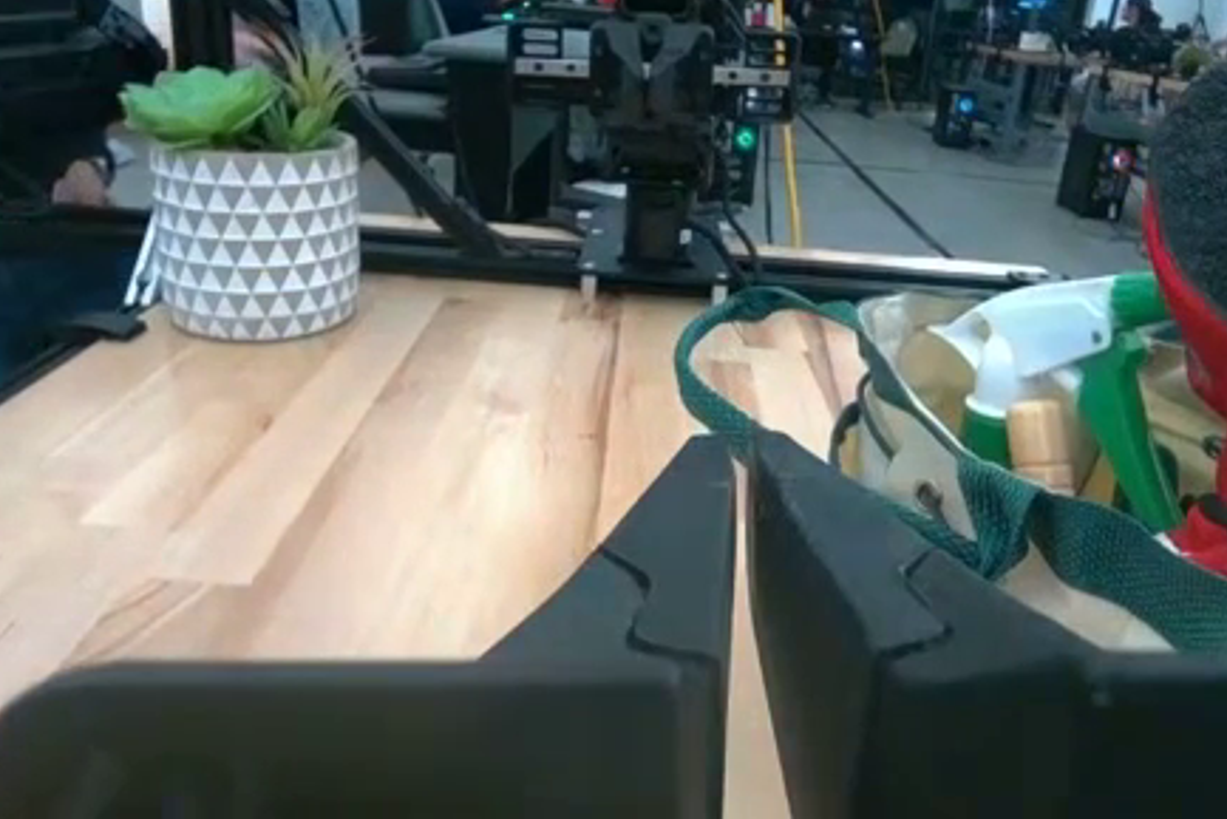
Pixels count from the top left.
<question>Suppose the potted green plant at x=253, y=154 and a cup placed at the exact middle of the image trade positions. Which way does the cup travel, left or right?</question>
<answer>left</answer>
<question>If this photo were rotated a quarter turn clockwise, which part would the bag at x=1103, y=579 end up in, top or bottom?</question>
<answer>bottom</answer>
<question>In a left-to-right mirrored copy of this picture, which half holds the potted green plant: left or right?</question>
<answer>right</answer>
